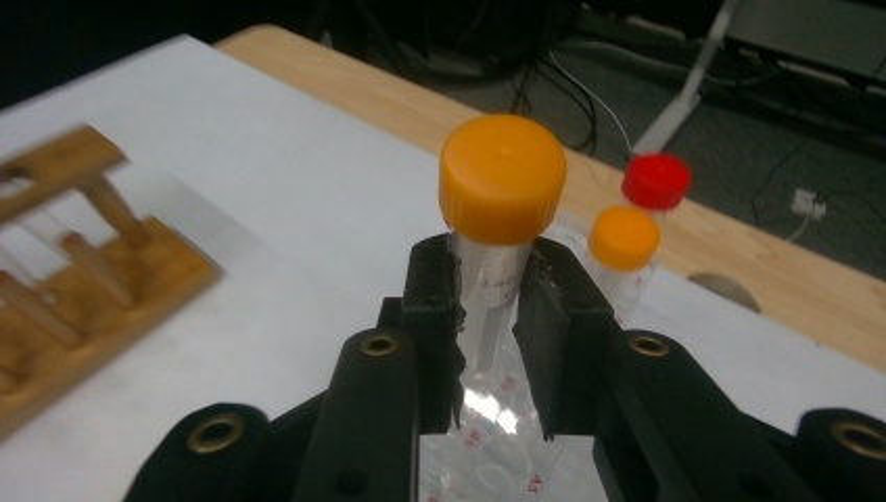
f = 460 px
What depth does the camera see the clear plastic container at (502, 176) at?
Around 7.1 centimetres.
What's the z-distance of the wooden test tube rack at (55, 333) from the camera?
The wooden test tube rack at (55, 333) sits about 21.9 centimetres away.
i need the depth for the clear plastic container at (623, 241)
The camera is 14.4 centimetres from the clear plastic container at (623, 241).
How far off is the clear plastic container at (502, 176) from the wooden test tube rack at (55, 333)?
Approximately 25.1 centimetres.
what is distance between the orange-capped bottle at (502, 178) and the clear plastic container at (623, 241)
They're about 8.8 centimetres apart.
